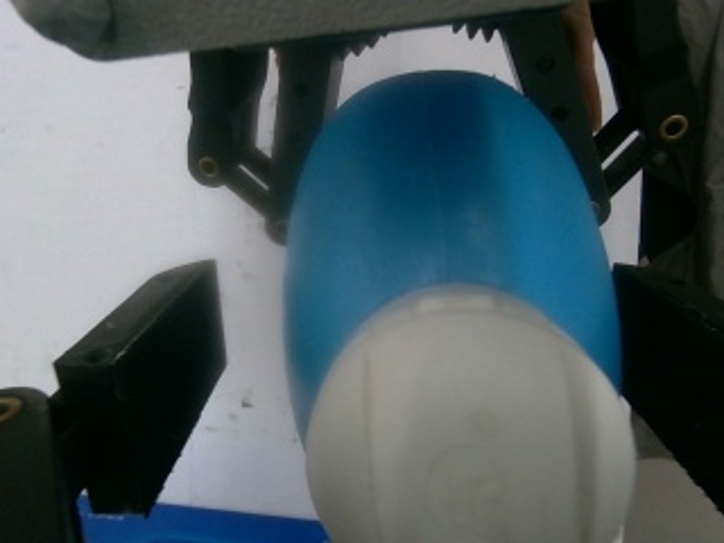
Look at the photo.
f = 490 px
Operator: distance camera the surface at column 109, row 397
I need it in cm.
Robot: Roughly 8 cm.
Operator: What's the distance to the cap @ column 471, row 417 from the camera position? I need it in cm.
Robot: The cap @ column 471, row 417 sits about 5 cm away.
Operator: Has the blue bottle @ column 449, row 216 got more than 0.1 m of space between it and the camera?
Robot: no
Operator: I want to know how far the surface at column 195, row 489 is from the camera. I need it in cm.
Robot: The surface at column 195, row 489 sits about 35 cm away.
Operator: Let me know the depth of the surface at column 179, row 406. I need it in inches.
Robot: I'd say 4 in.
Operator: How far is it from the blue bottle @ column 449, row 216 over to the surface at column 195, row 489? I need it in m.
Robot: About 0.36 m.
